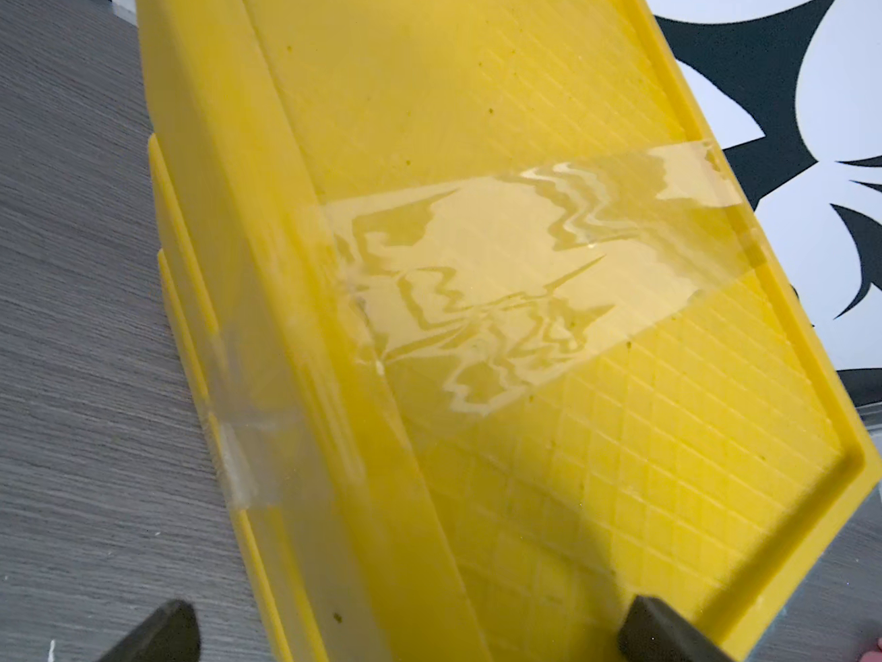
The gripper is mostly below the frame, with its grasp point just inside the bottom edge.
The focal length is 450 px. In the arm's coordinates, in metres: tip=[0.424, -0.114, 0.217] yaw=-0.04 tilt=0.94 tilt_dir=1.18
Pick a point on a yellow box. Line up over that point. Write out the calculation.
Yellow box: at (527, 410)
Spot straight below the gripper: (403, 627)
Gap right in the image ≈ 0.021 m
Gap up in the image ≈ 0.042 m
Image right, in the arm's axes = (cos(yaw), sin(yaw)) = (cos(-0.04), sin(-0.04)) = (0.999, -0.040)
Image up, in the arm's axes = (-sin(yaw), cos(yaw)) = (0.040, 0.999)
Move = gap right × image right + gap up × image up = 0.021 × (0.999, -0.040) + 0.042 × (0.040, 0.999) = (0.023, 0.041) m
New position = tip + move = (0.424, -0.114) + (0.023, 0.041) = (0.447, -0.073) m
Distance to move = √(0.023² + 0.041²) = 0.047 m
Lined up already (within 0.02 m)? 0.047 ≥ 0.02, so no
